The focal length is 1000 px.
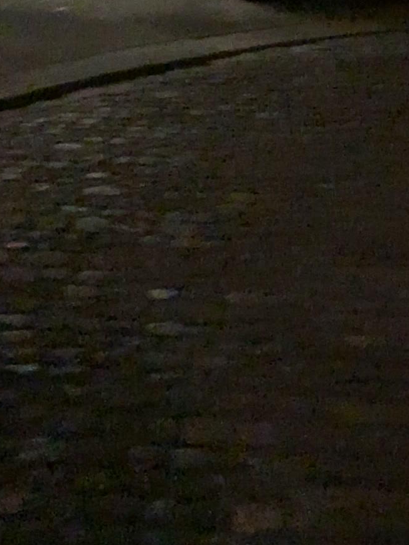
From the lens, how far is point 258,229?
3.16 meters

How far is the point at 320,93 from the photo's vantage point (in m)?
4.48

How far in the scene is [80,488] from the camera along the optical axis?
81.9 inches

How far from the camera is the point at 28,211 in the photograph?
3.30 metres

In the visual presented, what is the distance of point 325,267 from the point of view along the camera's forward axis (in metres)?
2.92

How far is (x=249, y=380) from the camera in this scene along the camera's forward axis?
7.91 feet

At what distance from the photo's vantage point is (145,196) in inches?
134

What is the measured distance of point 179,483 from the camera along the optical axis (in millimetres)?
2082

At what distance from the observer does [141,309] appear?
2.72m
